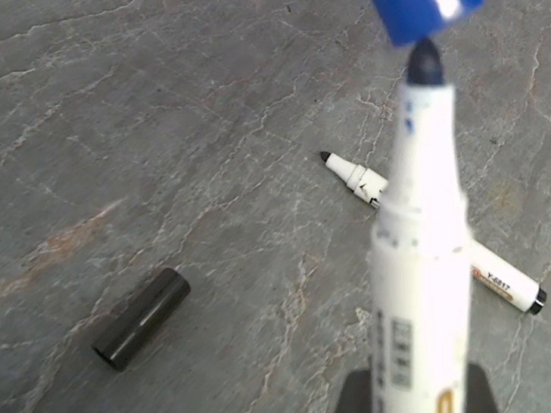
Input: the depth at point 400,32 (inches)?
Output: 2.4 in
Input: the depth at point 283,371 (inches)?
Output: 8.6 in
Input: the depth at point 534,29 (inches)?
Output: 12.8 in
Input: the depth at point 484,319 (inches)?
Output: 9.1 in
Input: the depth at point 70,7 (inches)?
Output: 11.2 in
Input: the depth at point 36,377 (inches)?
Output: 8.4 in
